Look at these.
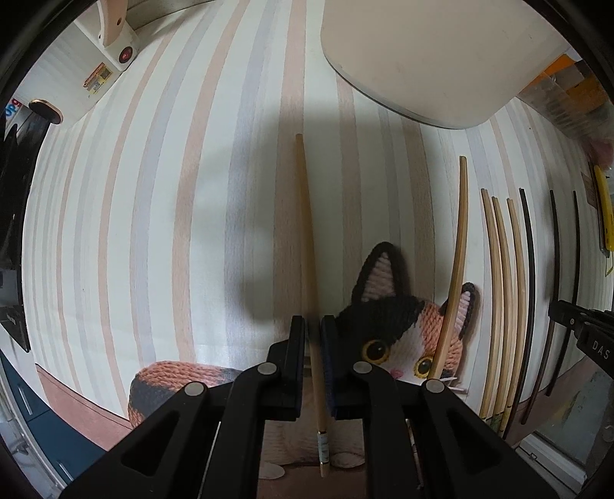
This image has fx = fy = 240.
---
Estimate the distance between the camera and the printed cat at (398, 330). 13.0 centimetres
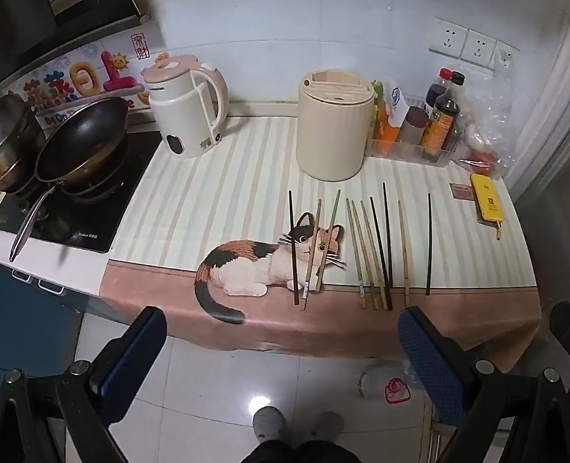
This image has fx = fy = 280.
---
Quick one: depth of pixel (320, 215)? 54.1 centimetres
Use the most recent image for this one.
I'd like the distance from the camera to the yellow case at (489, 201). 52.3 centimetres
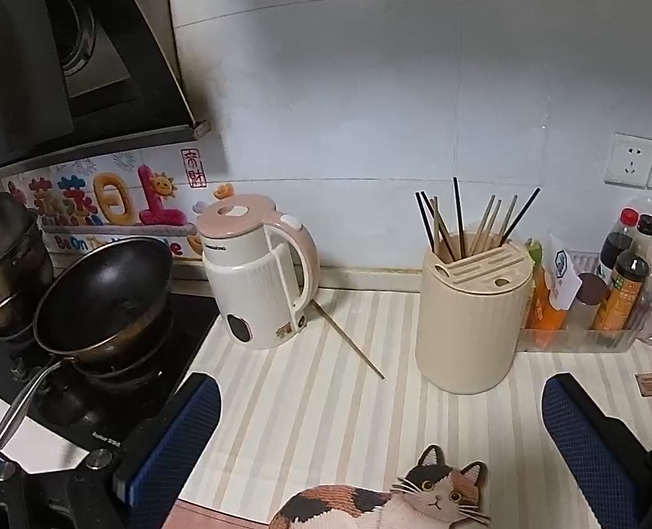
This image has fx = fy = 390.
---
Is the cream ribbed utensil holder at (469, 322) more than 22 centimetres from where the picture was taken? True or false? true
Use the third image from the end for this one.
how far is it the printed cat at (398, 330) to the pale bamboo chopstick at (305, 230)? 8.1 centimetres
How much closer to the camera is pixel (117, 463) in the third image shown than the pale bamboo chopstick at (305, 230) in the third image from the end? 5.7 centimetres
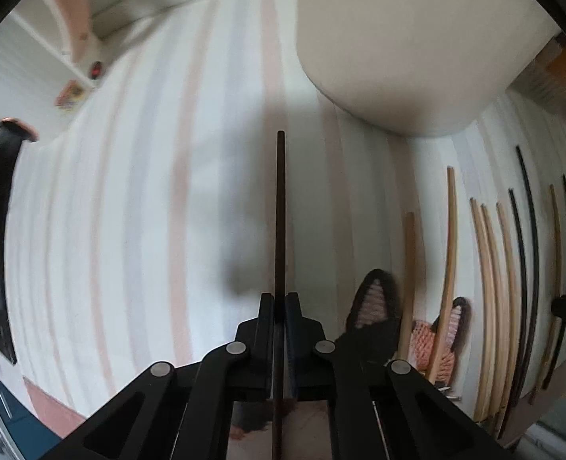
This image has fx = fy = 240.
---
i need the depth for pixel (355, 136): 15.8 centimetres
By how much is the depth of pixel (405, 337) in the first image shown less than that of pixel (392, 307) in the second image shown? 31.2 centimetres
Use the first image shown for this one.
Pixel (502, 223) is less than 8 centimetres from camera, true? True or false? false
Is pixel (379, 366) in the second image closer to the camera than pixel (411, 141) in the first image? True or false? false
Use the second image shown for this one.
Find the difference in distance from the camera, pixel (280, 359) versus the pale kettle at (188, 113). 53.4 centimetres
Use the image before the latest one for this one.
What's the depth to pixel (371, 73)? 51.2 centimetres
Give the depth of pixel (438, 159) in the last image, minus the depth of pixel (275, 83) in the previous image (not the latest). -40.0 centimetres
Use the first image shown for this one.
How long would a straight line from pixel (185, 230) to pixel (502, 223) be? 22.3 centimetres
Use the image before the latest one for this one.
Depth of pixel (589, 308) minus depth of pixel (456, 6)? 7.5 centimetres
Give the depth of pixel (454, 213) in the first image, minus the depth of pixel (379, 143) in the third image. -44.3 centimetres
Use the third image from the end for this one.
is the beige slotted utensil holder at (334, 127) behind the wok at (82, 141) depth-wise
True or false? false
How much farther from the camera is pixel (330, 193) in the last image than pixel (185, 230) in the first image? 2.5 centimetres
